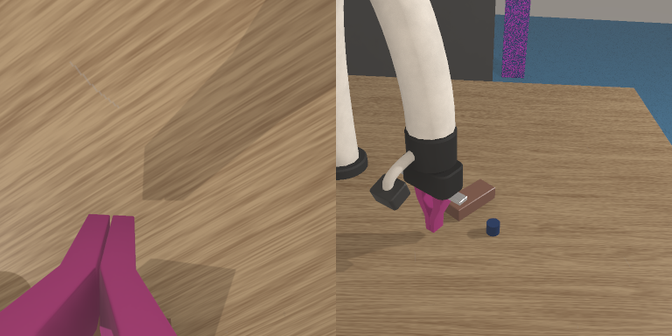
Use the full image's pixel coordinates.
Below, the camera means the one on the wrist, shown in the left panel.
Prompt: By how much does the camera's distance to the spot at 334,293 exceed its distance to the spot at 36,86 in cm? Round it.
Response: 4 cm

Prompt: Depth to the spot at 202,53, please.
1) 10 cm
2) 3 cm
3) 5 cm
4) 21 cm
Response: 1)

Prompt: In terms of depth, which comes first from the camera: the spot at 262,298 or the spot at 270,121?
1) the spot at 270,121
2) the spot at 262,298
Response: 1)

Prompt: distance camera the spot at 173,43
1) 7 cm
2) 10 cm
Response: 2)

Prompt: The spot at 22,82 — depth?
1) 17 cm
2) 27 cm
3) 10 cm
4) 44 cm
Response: 3)

